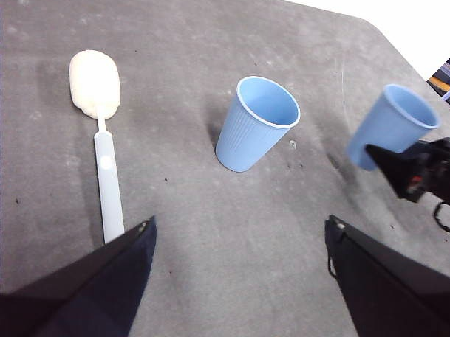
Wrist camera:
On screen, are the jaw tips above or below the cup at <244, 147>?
Below

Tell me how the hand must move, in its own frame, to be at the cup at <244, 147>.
Right: 0.5 cm, down: 5.4 cm, forward: 27.0 cm

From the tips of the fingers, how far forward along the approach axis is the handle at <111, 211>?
~17.4 cm

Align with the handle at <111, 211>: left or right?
Left

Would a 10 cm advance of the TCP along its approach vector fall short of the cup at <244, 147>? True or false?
True

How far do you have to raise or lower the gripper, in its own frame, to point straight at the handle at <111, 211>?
Down: 8.9 cm

